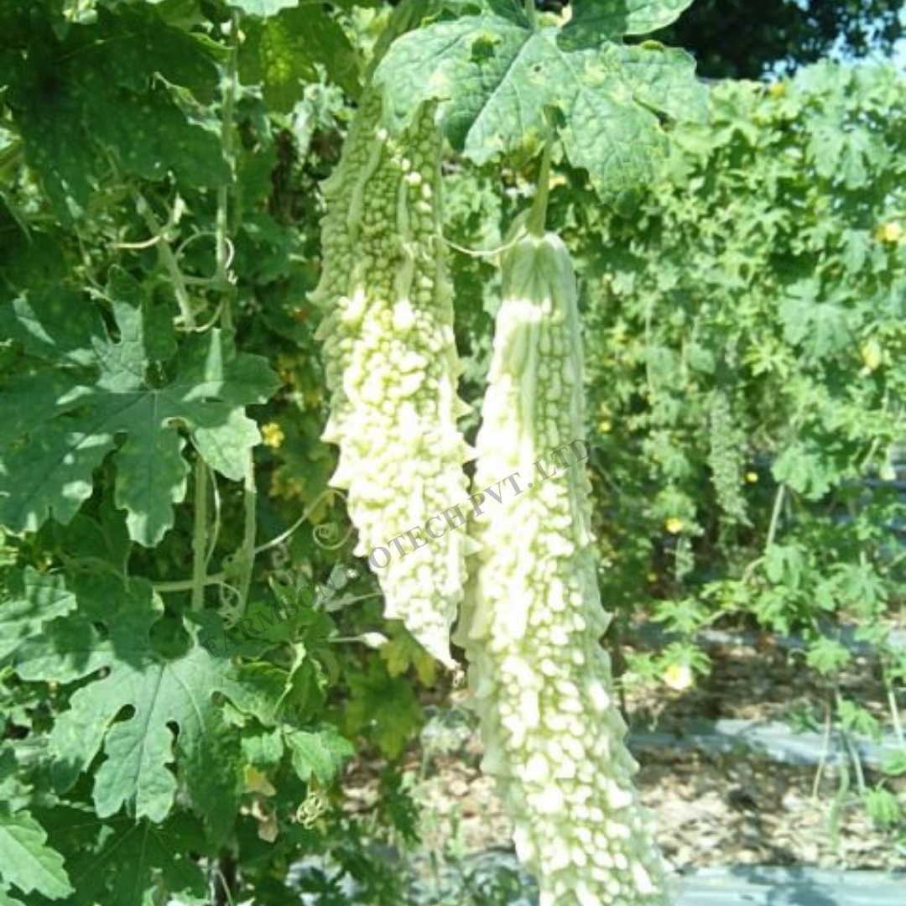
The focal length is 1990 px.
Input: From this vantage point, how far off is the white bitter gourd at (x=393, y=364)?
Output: Approximately 0.704m.
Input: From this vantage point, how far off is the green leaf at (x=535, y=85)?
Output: Approximately 0.634m.
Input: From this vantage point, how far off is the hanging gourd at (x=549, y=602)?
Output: Approximately 0.708m.
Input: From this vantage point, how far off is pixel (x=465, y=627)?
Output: Approximately 0.727m.
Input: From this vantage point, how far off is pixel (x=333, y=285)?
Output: Approximately 0.720m.
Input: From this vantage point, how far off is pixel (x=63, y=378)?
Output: Approximately 0.750m.
